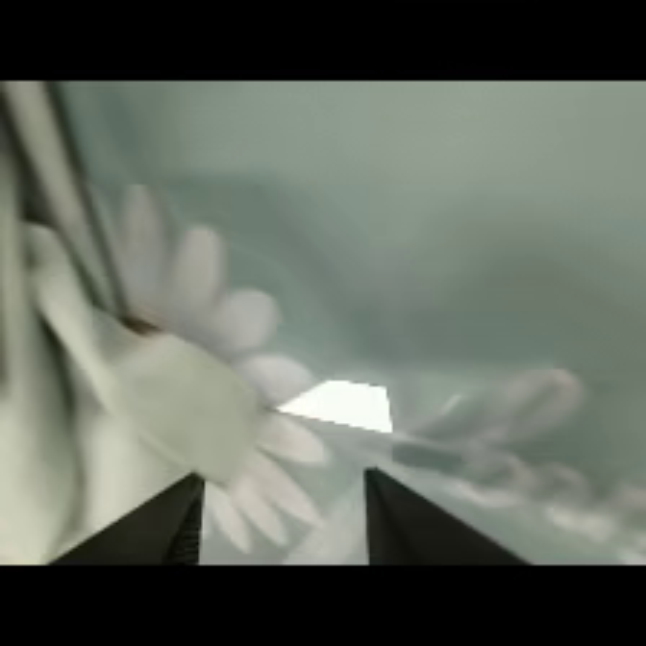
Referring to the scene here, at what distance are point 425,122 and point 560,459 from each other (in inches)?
3.08

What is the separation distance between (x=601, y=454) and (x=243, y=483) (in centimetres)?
11.4

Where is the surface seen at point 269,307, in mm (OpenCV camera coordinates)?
(-3, -14, 174)

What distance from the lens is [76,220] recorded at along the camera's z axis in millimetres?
199

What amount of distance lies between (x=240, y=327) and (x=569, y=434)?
0.09m

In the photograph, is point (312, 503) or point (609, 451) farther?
point (312, 503)

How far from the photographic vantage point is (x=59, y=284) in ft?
0.66

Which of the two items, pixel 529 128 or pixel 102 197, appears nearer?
pixel 529 128

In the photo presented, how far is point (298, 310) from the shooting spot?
6.65 inches

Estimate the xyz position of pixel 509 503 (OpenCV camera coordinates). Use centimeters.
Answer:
(5.5, 3.5, 16.1)

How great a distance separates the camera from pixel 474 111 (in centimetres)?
12.0

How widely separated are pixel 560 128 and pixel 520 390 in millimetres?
55

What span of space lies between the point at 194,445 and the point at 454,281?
4.08 inches

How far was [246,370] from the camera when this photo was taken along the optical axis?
0.630 ft

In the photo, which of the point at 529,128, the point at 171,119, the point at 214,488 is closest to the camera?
the point at 529,128

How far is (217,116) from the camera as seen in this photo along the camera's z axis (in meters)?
0.15

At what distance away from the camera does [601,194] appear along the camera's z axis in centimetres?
11.4

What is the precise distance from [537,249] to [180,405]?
0.12 metres

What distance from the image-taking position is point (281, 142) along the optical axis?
147mm

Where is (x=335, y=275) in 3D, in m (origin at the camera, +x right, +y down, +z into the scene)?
(0.013, -0.020, 0.157)

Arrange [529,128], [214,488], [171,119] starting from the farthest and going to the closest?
[214,488] → [171,119] → [529,128]

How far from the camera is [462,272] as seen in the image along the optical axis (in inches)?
5.37

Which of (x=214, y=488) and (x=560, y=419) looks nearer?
(x=560, y=419)
